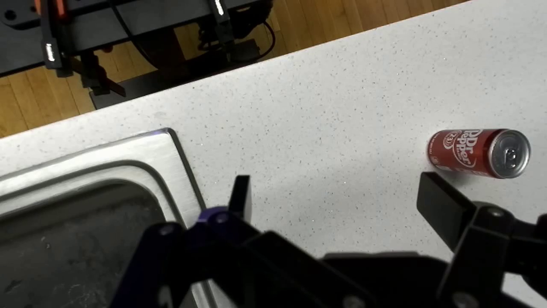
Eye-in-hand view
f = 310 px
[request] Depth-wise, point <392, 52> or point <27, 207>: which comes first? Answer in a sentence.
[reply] Point <27, 207> is closest.
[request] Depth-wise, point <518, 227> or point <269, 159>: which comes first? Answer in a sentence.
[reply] Point <518, 227> is closest.
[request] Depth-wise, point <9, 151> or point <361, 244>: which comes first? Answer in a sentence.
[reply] Point <9, 151> is closest.
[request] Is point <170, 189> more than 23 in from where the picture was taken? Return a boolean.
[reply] False
